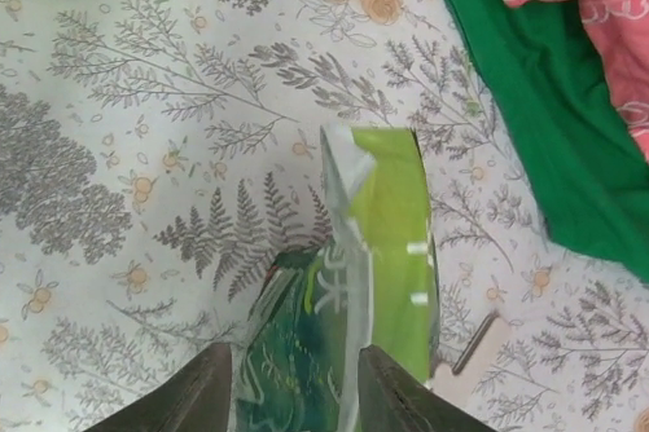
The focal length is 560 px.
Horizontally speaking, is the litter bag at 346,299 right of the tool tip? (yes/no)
Yes.
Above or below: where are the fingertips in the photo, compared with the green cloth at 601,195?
Below.
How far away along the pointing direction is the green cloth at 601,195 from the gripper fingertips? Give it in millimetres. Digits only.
222
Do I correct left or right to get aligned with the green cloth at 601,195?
right
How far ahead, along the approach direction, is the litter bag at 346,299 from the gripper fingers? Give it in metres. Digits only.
0.052
